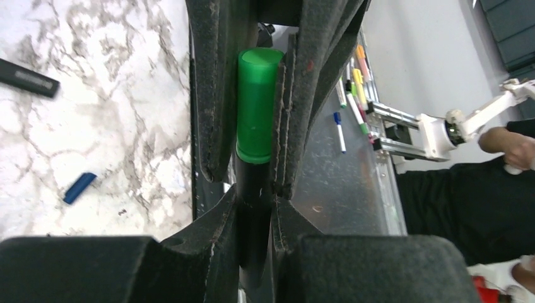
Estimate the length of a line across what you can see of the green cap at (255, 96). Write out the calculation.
Real size ≈ 3.7 cm
Edge pixels: (247, 162), (262, 48)
Size in the image = √((262 - 247)² + (162 - 48)²) = 115 px
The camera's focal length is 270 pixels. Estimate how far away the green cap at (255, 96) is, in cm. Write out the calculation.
Distance from the camera = focal length × real size / size in the image = 270 × 3.7 / 115 = 8.7 cm
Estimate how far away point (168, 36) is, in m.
0.460
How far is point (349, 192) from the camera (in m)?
0.637
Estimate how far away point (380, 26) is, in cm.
254.2
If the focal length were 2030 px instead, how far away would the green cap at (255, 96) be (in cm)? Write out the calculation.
Distance from the camera = focal length × real size / size in the image = 2030 × 3.7 / 115 = 65.3 cm
